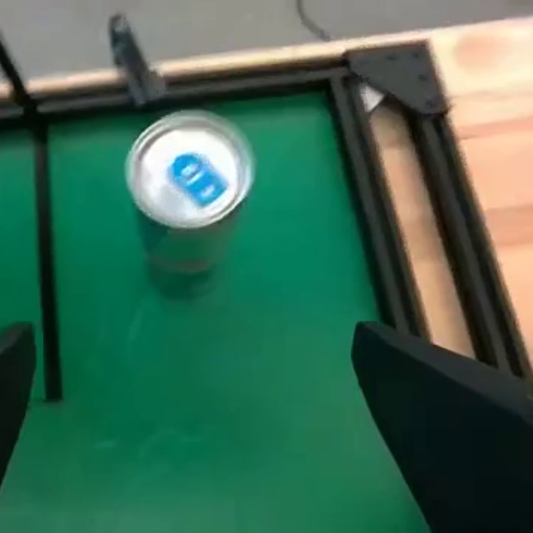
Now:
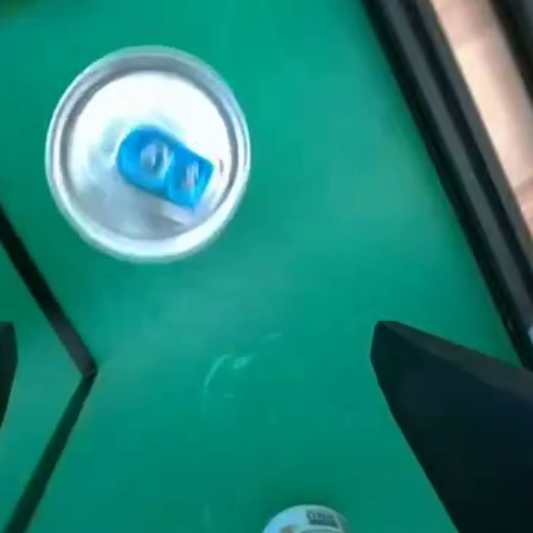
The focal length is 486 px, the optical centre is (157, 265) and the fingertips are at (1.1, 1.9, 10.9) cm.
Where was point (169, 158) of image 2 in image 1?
[200, 173]
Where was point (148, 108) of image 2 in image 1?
[195, 148]
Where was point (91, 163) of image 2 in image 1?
[155, 164]
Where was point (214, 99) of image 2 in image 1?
[232, 152]
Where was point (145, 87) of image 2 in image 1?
[195, 138]
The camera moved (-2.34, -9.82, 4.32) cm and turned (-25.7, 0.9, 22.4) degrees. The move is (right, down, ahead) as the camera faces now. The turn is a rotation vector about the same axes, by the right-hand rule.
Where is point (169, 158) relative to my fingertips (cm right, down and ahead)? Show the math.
Match in image 1: (200, 173)
Lens distortion: small
With the camera's turn undone = (200, 173) rotated by (25.7, -0.9, -22.4) degrees = (105, -98)
Shift in y = -98 − 158 = -256 px
Pixels from centre = -98 − 265 = -363 px
Depth = (focal length × move down − pixels from centre × move ahead) / shift = (486 × (-9.82) − (-363) × 4.32) / (-256) = (-4772.52 − (-1568.16)) / (-256) = -3204.36 / (-256) = 12.5 cm
Right of the camera = (x − centre x) × depth / focal length = (169 − 157) × 12.5 / 486 = 0.3 cm
Down from the camera = (y − centre y) × depth / focal length = (158 − 265) × 12.5 / 486 = -2.8 cm
From the fingertips = (right, down, depth) − fingertips = (0.3, -2.8, 12.5) − (1.1, 1.9, 10.9) = (-0.8, -4.7, 1.6) cm
Is that point where the fingertips would close? no
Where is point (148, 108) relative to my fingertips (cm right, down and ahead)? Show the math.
Match in image 1: (195, 148)
Lens distortion: small
With the camera's turn undone = (195, 148) rotated by (25.7, -0.9, -22.4) degrees = (86, -131)
Shift in y = -131 − 108 = -239 px
Pixels from centre = -131 − 265 = -396 px
Depth = (focal length × move down − pixels from centre × move ahead) / shift = (486 × (-9.82) − (-396) × 4.32) / (-239) = (-4772.52 − (-1710.72)) / (-239) = -3061.8 / (-239) = 12.8 cm
Right of the camera = (x − centre x) × depth / focal length = (148 − 157) × 12.8 / 486 = -0.2 cm
Down from the camera = (y − centre y) × depth / focal length = (108 − 265) × 12.8 / 486 = -4.1 cm
From the fingertips = (right, down, depth) − fingertips = (-0.2, -4.1, 12.8) − (1.1, 1.9, 10.9) = (-1.3, -6.0, 1.9) cm
Is that point where the fingertips would close? no
